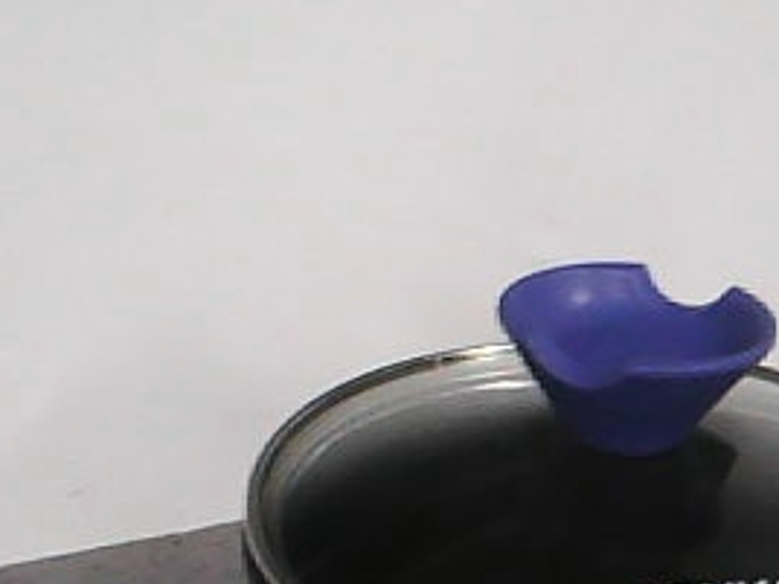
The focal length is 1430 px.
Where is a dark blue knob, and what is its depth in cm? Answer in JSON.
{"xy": [632, 367], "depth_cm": 28.4}
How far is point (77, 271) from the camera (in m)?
0.526
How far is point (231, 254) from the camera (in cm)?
54.9
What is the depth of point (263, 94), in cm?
52.9
